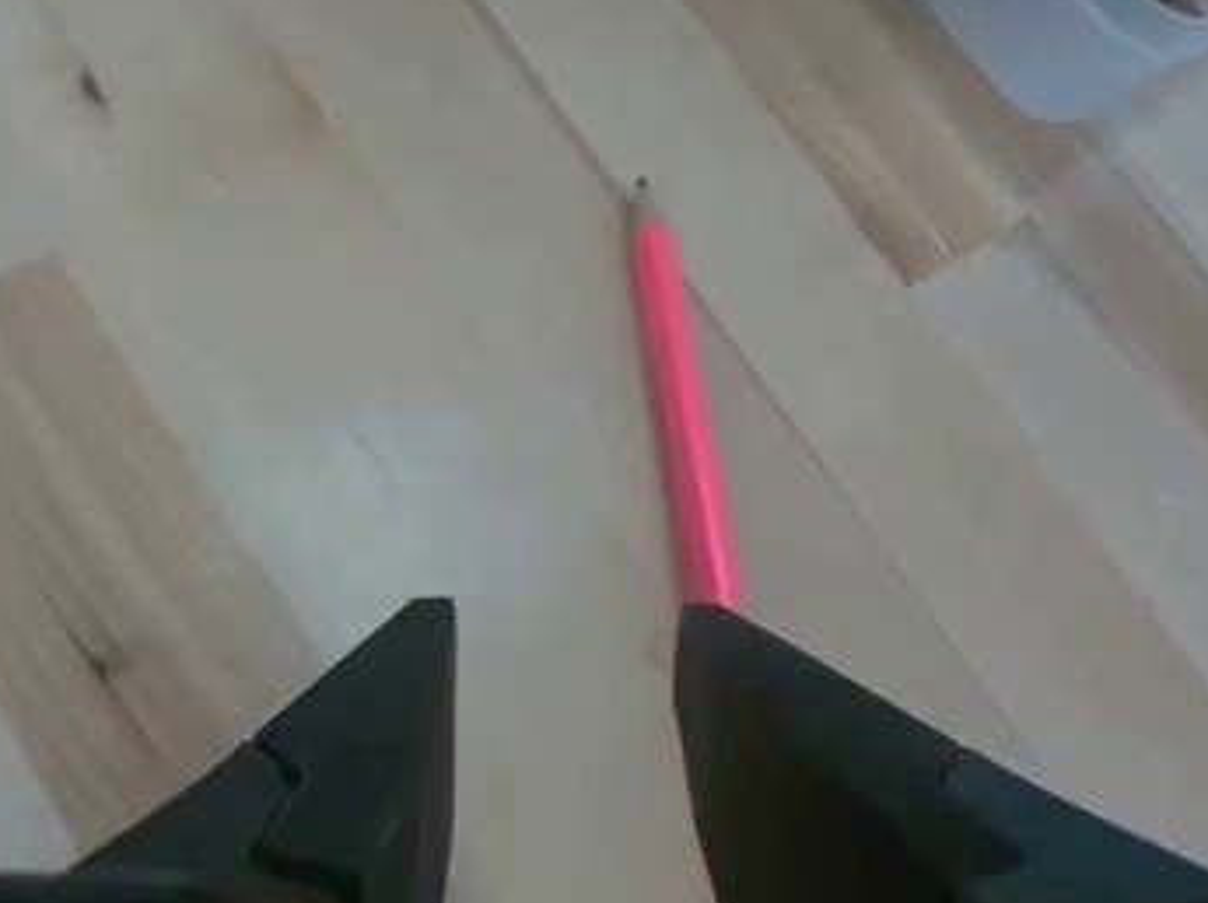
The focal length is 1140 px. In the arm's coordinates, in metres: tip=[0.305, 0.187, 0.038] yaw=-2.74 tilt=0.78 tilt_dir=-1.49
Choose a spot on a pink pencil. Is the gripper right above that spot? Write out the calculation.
Pink pencil: pixel (656, 264)
Going straight down, the gripper lands at: (412, 721)
Gap right in the image ~ 0.043 m
Gap up in the image ~ 0.082 m
Image right, in the arm's axes = (cos(yaw), sin(yaw)) = (cos(-2.74), sin(-2.74)) = (-0.920, -0.391)
Image up, in the arm's axes = (-sin(yaw), cos(yaw)) = (0.391, -0.920)
Move = gap right * image right + gap up * image up = 0.043 * (-0.920, -0.391) + 0.082 * (0.391, -0.920) = (-0.007, -0.092) m
Goal = tip + move = (0.305, 0.187) + (-0.007, -0.092) = (0.298, 0.095) m
Length of the move = sqrt((-0.007)**2 + (-0.092)**2) = 0.092 m
Lined up (within 0.02 m)? 0.092 >= 0.02, so no
